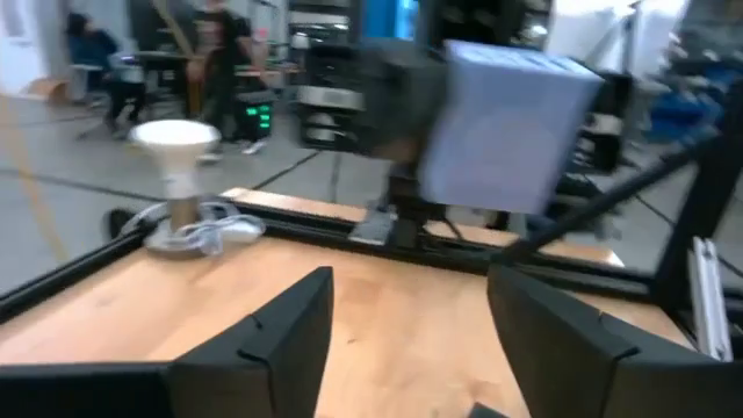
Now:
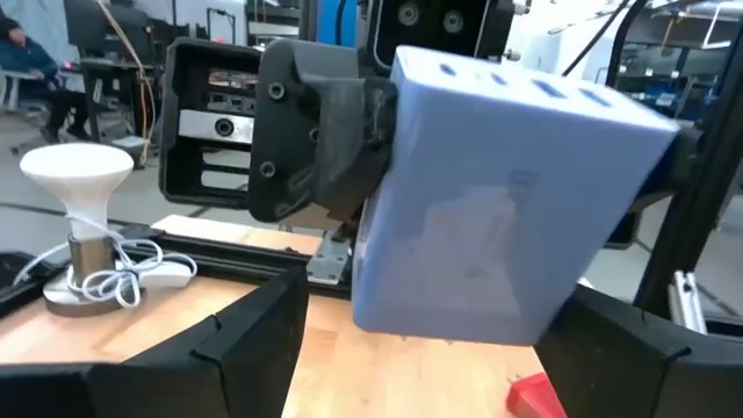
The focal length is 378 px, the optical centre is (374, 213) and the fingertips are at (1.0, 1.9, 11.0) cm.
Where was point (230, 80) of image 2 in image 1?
[332, 65]
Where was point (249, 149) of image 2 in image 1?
[351, 112]
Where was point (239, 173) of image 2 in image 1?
[337, 130]
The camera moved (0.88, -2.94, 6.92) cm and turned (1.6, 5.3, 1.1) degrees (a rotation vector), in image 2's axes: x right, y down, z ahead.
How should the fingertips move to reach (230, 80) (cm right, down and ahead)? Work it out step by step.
Match in image 1: (332, 65)
Lens distortion: small
With the camera's turn undone = (332, 65) rotated by (-1.6, -5.3, -1.1) degrees = (294, 76)
Shift in x = 294 - 230 = 64 px
Pixels from centre = 294 - 374 = -80 px
Depth = (focal length * move right - pixels from centre * move ahead) / shift = (378 * 0.88 - (-80) * 6.92) / 64 = (332.64 - (-553.6)) / 64 = 886.24 / 64 = 13.8 cm
Right of the camera = (x - centre x) * depth / focal length = (230 - 374) * 13.8 / 378 = -5.3 cm
Down from the camera = (y - centre y) * depth / focal length = (80 - 213) * 13.8 / 378 = -4.9 cm
From the fingertips = (right, down, depth) - fingertips = (-5.3, -4.9, 13.8) - (1.0, 1.9, 11.0) = (-6.3, -6.8, 2.8) cm
Would the fingertips close on that exact spot? no
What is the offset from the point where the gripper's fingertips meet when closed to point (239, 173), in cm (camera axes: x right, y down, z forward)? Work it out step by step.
Match in image 1: (337, 130)
Lens distortion: small
With the camera's turn undone = (337, 130) rotated by (-1.6, -5.3, -1.1) degrees = (300, 141)
Shift in x = 300 - 239 = 61 px
Pixels from centre = 300 - 374 = -74 px
Depth = (focal length * move right - pixels from centre * move ahead) / shift = (378 * 0.88 - (-74) * 6.92) / 61 = (332.64 - (-512.08)) / 61 = 844.72 / 61 = 13.8 cm
Right of the camera = (x - centre x) * depth / focal length = (239 - 374) * 13.8 / 378 = -4.9 cm
Down from the camera = (y - centre y) * depth / focal length = (173 - 213) * 13.8 / 378 = -1.5 cm
From the fingertips = (right, down, depth) - fingertips = (-4.9, -1.5, 13.8) - (1.0, 1.9, 11.0) = (-5.9, -3.4, 2.8) cm
Would the fingertips close on that exact spot? no
